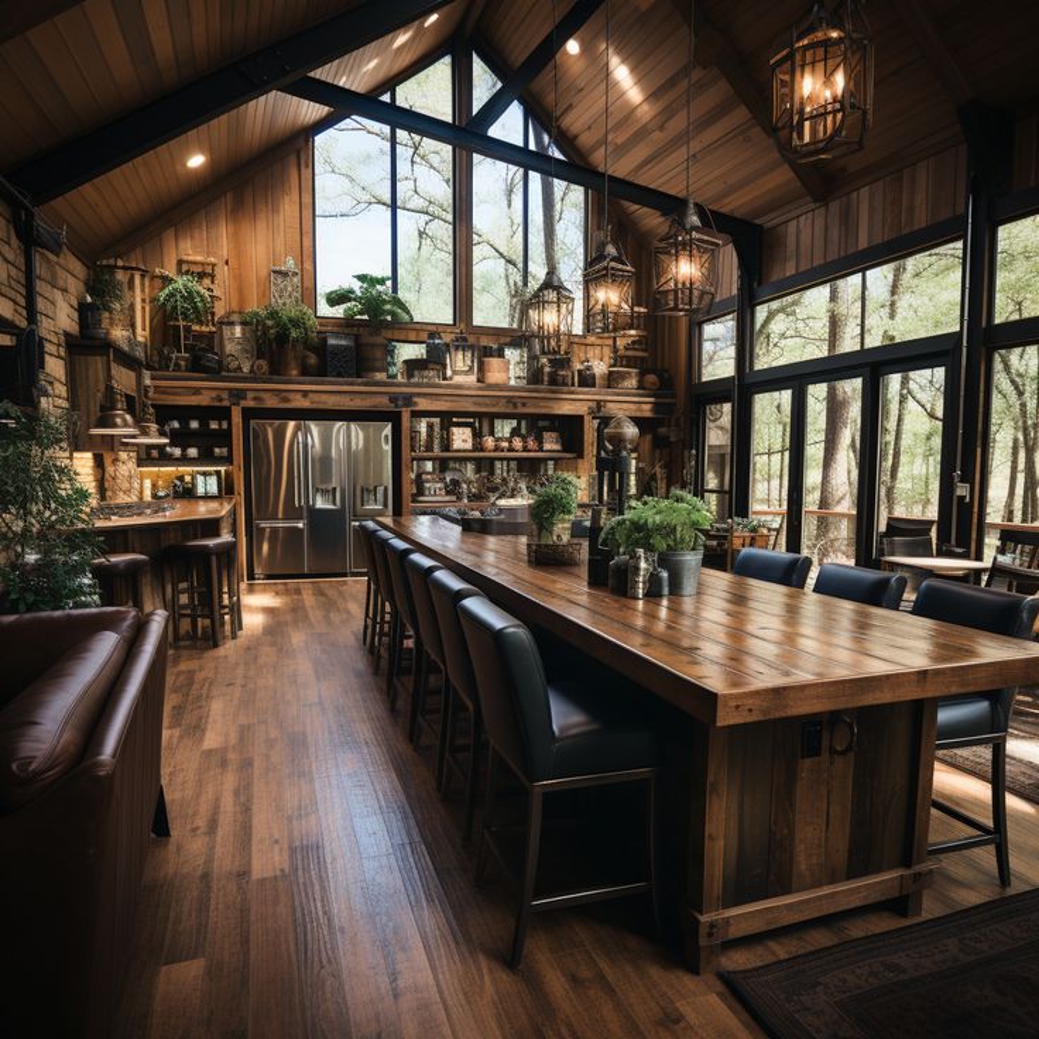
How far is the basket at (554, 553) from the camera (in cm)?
348.6
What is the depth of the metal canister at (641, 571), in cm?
266.8
